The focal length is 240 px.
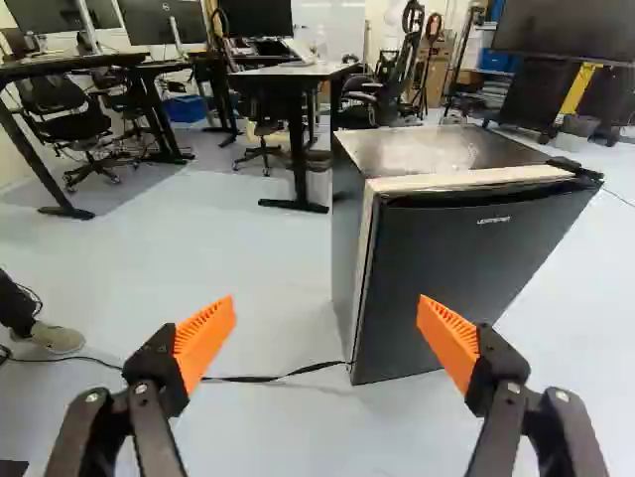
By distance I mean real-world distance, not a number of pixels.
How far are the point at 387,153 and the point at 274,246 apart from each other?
42.92 inches

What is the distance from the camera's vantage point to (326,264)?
1.387 m

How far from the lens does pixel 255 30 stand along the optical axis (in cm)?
188.0

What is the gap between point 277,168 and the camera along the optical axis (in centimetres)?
247.9

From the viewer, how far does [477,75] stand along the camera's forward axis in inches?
157.85

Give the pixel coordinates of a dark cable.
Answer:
(263, 377)

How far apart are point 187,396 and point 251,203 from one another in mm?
1952

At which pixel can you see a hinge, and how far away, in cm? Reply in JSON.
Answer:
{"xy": [576, 169], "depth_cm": 46.9}

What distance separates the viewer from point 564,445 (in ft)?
0.265

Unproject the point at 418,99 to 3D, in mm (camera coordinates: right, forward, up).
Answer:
(1583, 4110, 2599)

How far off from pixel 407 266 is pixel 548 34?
13.989 feet

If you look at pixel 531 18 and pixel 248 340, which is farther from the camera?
pixel 531 18

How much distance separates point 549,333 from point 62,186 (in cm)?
392.5

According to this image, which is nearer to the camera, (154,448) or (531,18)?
(154,448)

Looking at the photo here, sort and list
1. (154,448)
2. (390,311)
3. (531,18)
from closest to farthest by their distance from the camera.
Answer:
(154,448) < (390,311) < (531,18)

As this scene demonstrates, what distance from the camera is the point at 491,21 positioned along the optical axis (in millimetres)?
3399

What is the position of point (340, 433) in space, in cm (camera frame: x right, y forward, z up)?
(4.4, 78.6, -61.8)

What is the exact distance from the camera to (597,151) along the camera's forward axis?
9.444 ft

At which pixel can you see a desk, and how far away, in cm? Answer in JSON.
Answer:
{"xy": [298, 78], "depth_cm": 98.1}

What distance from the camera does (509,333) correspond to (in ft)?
3.463
